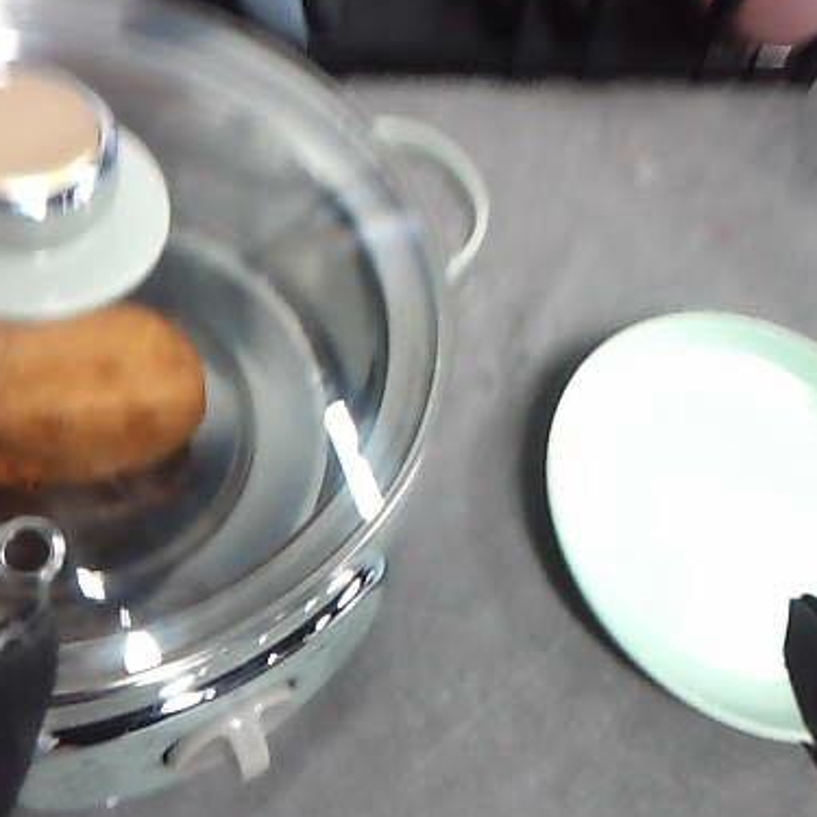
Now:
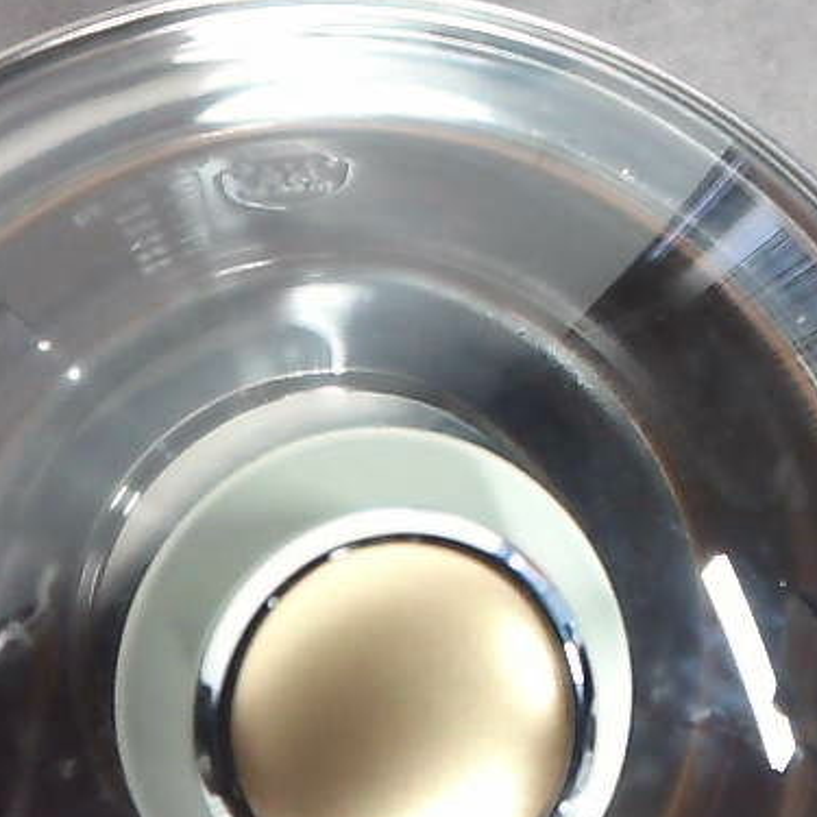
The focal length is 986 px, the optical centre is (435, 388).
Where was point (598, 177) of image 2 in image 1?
[183, 68]
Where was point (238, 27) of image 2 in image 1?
out of view
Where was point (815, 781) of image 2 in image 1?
on the gripper
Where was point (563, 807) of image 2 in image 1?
[101, 165]
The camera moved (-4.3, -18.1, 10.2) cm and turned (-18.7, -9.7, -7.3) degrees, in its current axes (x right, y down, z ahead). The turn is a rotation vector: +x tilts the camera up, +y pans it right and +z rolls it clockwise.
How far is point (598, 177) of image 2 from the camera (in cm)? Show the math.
Same point in image 1: (183, 68)
Lens distortion: small
With the camera's turn undone = (183, 68) rotated by (18.7, 9.7, 7.3) degrees = (397, -356)
Shift in y = -356 − 177 = -533 px
Pixels from centre = -356 − 388 = -744 px
Depth = (focal length × move down − pixels from centre × move ahead) / shift = (986 × (-18.1) − (-744) × 10.2) / (-533) = (-17846.6 − (-7588.8)) / (-533) = -10257.8 / (-533) = 19.2 cm
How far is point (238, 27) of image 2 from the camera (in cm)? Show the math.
Same point in image 1: out of view, so can't triangulate
Depth ≈ 17.8 cm
